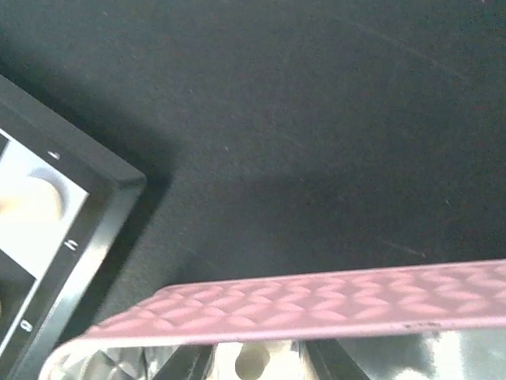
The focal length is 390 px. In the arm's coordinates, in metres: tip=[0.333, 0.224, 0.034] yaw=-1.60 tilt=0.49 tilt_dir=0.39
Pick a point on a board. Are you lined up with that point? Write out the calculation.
Board: at (39, 264)
Spot straight below the gripper: (274, 320)
Gap right in the image ≈ -0.072 m
Gap up in the image ≈ 0.017 m
Image right, in the arm's axes = (cos(yaw), sin(yaw)) = (cos(-1.60), sin(-1.60)) = (-0.029, -1.000)
Image up, in the arm's axes = (-sin(yaw), cos(yaw)) = (1.000, -0.029)
Move = gap right * image right + gap up * image up = -0.072 * (-0.029, -1.000) + 0.017 * (1.000, -0.029) = (0.019, 0.072) m
Goal = tip + move = (0.333, 0.224) + (0.019, 0.072) = (0.352, 0.296) m
Length of the move = sqrt(0.019^2 + 0.072^2) = 0.074 m
Lined up (within 0.02 m)? 0.074 >= 0.02, so no
